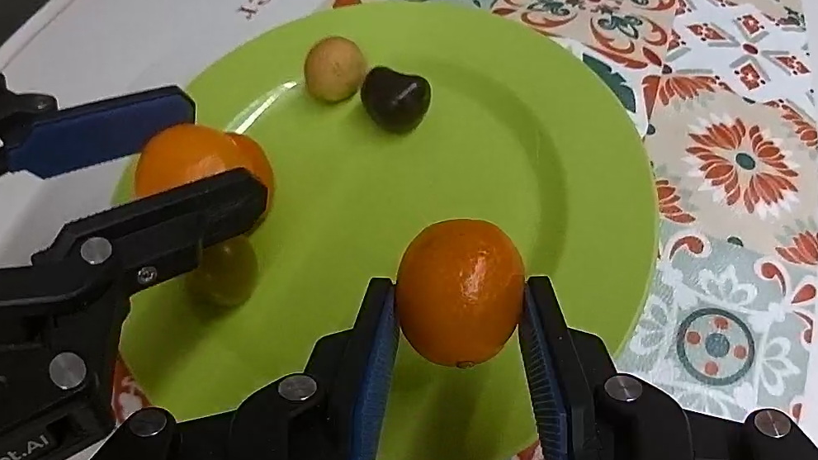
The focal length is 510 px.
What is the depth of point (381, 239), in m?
0.19
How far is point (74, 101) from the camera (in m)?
0.26
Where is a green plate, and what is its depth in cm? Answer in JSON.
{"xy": [518, 116], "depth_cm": 21.4}
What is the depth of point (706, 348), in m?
0.16
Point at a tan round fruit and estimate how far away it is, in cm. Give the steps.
Pixel: (334, 68)
Edge pixels: (335, 36), (335, 103)
Size in pixels = 103 − 36 = 67 px
Real size ≈ 3.0 cm
Depth = focal length × real size / size in pixels = 510 × 3.0 / 67 = 22.8 cm
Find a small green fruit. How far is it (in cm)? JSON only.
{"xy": [223, 274], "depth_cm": 15.7}
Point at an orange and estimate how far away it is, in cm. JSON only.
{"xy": [188, 158], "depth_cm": 12.7}
